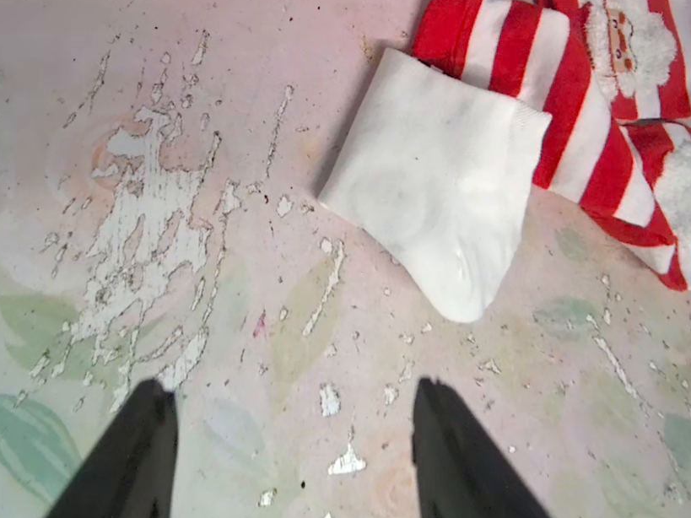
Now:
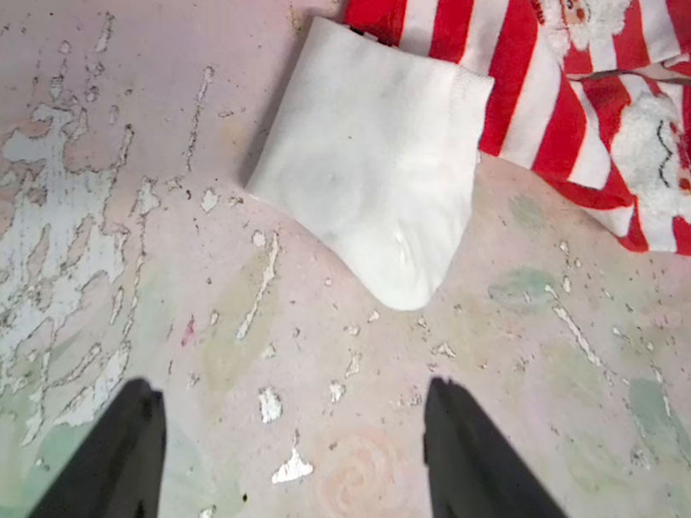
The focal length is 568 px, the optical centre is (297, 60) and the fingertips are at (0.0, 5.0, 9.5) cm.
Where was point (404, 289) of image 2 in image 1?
[461, 302]
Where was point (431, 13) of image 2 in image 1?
[491, 52]
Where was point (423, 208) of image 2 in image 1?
[480, 230]
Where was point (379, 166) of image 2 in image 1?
[442, 186]
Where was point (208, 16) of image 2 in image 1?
[291, 40]
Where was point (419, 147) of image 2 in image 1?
[479, 172]
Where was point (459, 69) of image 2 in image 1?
[519, 104]
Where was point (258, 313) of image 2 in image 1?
[323, 314]
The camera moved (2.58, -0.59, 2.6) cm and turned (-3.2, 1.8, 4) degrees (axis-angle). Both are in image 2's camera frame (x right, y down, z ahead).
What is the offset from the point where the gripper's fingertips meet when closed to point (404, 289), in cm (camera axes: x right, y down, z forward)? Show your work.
In image 1: (461, 302)
Lens distortion: small
Corrected for the turn = (461, 302) rotated by (3.2, -1.8, -4) degrees = (453, 253)
Shift in x = 453 − 404 = 49 px
Pixels from centre = 453 − 297 = 156 px
Depth = (focal length × move right − pixels from centre × move ahead) / shift = (568 × 2.58 − 156 × 2.6) / 49 = (1465.44 − 405.6) / 49 = 1059.84 / 49 = 21.6 cm
Right of the camera ≈ 4.1 cm
Down from the camera ≈ 8.1 cm
Offset = (right, down, depth) − fingertips = (4.1, 8.1, 21.6) − (0.0, 5.0, 9.5) = (4.1, 3.1, 12.1) cm
Is that point where the fingertips would close? no
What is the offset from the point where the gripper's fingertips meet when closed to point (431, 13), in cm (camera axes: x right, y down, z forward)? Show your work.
In image 1: (491, 52)
Lens distortion: small
Corrected for the turn = (491, 52) rotated by (3.2, -1.8, -4) degrees = (470, 8)
Shift in x = 470 − 431 = 39 px
Pixels from centre = 470 − 297 = 173 px
Depth = (focal length × move right − pixels from centre × move ahead) / shift = (568 × 2.58 − 173 × 2.6) / 39 = (1465.44 − 449.8) / 39 = 1015.64 / 39 = 26.0 cm
Right of the camera ≈ 6.2 cm
Down from the camera ≈ -2.0 cm
Offset = (right, down, depth) − fingertips = (6.2, -2.0, 26.0) − (0.0, 5.0, 9.5) = (6.2, -7.0, 16.5) cm
Is that point where the fingertips would close? no
